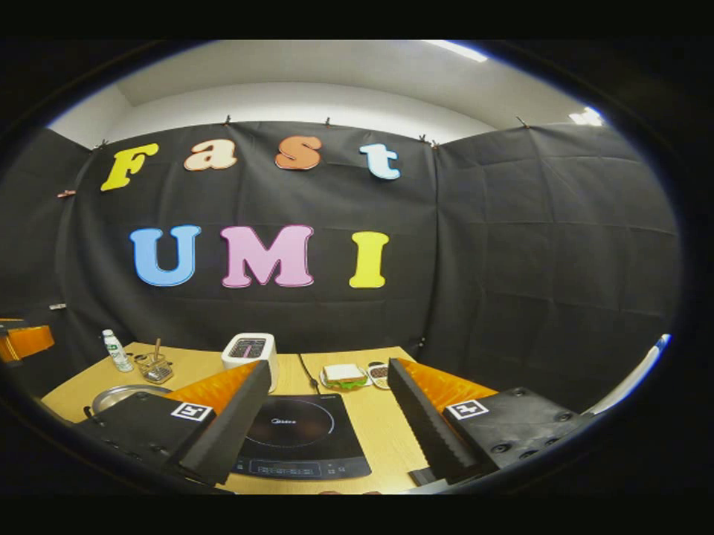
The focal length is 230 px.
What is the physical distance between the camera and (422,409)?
0.078 m

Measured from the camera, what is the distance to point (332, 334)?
942 millimetres

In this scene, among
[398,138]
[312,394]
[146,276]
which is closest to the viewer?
[312,394]

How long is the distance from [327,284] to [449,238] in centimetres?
62.7

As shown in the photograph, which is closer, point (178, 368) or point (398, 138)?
point (178, 368)

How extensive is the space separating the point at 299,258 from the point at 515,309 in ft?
3.012

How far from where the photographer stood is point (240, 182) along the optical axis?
816mm

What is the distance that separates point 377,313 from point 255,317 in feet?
1.763

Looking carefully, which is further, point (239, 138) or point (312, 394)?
point (239, 138)

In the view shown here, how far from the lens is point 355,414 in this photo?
42.9 centimetres

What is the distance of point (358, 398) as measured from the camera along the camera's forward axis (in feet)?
1.662

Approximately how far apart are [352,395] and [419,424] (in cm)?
54.3

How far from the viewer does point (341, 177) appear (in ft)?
3.046

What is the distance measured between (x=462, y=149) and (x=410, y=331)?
1.100m

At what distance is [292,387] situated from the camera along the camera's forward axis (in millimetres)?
558

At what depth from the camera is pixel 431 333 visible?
1056 millimetres

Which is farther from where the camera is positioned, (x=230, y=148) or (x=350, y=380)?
(x=230, y=148)

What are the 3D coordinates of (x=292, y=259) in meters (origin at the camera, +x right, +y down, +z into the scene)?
(-0.255, -0.038, 0.879)

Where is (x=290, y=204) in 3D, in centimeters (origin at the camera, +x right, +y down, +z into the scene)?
(-26.5, -29.9, 86.8)

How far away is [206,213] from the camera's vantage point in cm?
80.2

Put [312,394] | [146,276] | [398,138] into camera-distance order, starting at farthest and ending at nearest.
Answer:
1. [398,138]
2. [146,276]
3. [312,394]

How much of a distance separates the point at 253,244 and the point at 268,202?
206 mm

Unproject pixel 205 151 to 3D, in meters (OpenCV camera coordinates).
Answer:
(-0.688, -0.668, 0.734)
